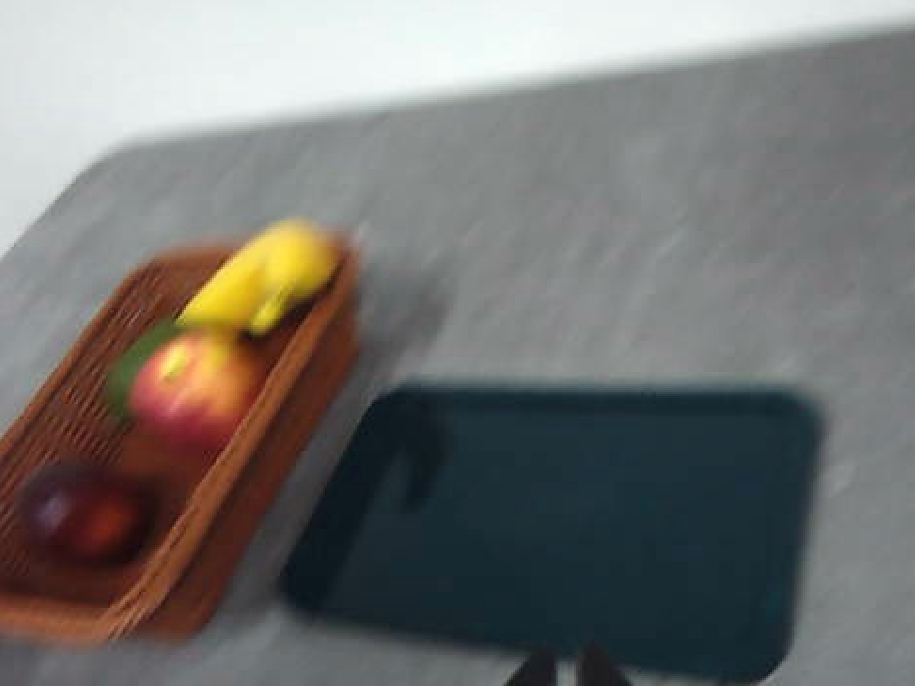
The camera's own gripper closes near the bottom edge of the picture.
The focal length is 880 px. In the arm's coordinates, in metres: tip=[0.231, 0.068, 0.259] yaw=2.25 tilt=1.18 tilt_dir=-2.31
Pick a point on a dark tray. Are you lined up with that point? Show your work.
Dark tray: at (567, 526)
Going straight down, the gripper lands: below the picture
Offset right in the picture ~ -0.076 m
Offset up in the picture ~ 0.221 m
Picture right, in the arm's axes = (cos(yaw), sin(yaw)) = (cos(2.25), sin(2.25)) = (-0.628, 0.778)
Picture up, in the arm's axes = (-sin(yaw), cos(yaw)) = (-0.778, -0.628)
Move = offset right * picture right + offset up * picture up = -0.076 * (-0.628, 0.778) + 0.221 * (-0.778, -0.628) = (-0.124, -0.198) m
Target = tip + move = (0.231, 0.068) + (-0.124, -0.198) = (0.107, -0.130) m
Distance to move = sqrt((-0.124)**2 + (-0.198)**2) = 0.234 m
Lined up (within 0.02 m)? 0.234 >= 0.02, so no
